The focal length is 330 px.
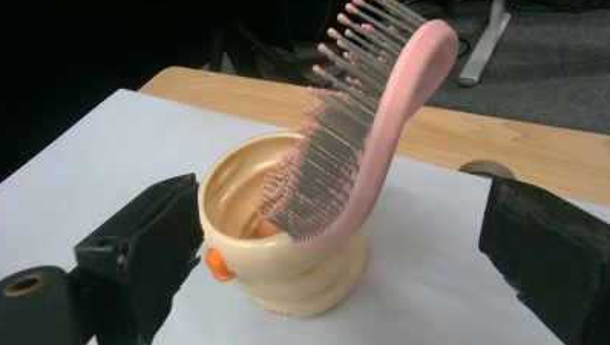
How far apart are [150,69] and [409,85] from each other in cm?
135.0

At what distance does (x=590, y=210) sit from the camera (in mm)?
239

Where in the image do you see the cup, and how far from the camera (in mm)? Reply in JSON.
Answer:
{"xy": [288, 267], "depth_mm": 177}

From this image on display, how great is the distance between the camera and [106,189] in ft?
1.261

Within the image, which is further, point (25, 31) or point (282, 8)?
point (282, 8)

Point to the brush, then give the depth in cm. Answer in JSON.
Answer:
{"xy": [388, 106], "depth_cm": 7.9}

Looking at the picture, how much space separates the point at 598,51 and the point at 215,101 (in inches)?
56.86

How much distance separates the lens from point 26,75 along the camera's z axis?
912mm

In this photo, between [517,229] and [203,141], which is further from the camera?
[203,141]

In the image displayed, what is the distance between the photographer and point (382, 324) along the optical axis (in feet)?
0.730

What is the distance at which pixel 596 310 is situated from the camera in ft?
0.198

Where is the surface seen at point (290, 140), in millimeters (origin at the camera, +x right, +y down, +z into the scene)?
(-10, -21, 220)

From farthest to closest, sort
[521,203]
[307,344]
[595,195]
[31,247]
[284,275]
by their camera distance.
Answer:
[31,247] → [595,195] → [307,344] → [284,275] → [521,203]

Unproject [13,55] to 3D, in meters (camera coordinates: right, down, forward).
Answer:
(-0.773, -0.309, 0.881)

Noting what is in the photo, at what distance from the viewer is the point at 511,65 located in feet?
4.157

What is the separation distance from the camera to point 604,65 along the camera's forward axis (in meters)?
1.159

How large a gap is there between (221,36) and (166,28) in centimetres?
23.4

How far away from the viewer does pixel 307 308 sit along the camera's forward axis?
21.9 centimetres

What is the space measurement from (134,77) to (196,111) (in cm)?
90.3
